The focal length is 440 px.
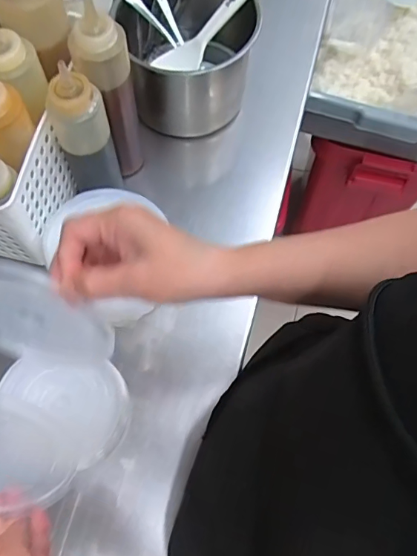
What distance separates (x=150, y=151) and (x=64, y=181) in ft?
0.46

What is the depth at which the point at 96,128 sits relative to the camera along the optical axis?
47.6 cm

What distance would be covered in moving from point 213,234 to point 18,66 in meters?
0.28

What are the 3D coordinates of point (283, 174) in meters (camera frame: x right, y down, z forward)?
(0.097, -0.133, 0.634)

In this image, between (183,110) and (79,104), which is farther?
(183,110)

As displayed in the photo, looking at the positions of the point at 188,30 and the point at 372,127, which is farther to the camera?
the point at 372,127

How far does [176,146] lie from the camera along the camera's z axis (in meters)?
0.65

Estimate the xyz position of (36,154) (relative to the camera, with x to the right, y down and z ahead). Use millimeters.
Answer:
(-180, -124, 474)

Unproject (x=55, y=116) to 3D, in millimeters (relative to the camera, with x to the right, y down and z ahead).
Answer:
(-151, -152, 450)

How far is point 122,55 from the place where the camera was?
0.48 m

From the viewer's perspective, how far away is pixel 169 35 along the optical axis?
615 millimetres

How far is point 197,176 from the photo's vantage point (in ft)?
2.23

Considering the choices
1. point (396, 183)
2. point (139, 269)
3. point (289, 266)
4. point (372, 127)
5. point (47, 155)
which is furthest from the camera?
point (396, 183)

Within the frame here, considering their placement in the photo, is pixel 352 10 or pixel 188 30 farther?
pixel 352 10

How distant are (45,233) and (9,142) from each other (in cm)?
10.8

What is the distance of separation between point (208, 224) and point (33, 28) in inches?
10.84

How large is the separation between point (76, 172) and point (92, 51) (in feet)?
0.41

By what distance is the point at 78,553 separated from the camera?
19.95 inches

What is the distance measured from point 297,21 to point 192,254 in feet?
2.39

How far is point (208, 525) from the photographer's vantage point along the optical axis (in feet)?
0.94

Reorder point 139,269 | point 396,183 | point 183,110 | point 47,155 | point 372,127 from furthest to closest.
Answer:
point 396,183
point 372,127
point 183,110
point 47,155
point 139,269

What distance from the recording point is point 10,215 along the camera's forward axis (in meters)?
0.44

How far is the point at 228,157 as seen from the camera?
0.69 metres
